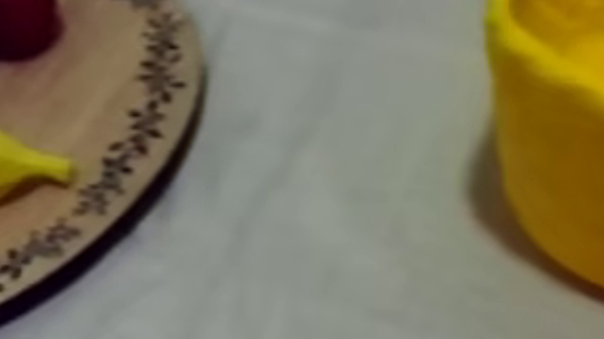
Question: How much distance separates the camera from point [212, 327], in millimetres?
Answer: I'd estimate 321 mm.

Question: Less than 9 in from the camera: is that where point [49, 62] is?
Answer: no

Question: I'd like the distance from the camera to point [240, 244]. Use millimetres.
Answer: Roughly 351 mm.

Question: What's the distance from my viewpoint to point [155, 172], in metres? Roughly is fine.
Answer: I'd say 0.36 m.

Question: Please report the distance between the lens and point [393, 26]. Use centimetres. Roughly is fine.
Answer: Maybe 46 cm.

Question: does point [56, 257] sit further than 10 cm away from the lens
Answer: yes

